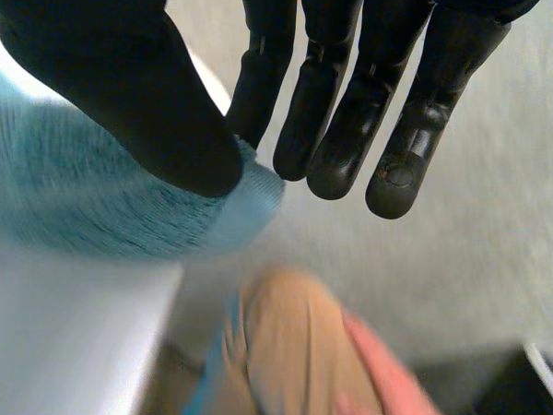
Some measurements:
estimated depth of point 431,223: 76.5 cm
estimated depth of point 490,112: 63.3 cm
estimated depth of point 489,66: 58.8 cm
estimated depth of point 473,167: 69.3 cm
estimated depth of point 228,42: 57.4 cm
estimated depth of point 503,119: 63.9 cm
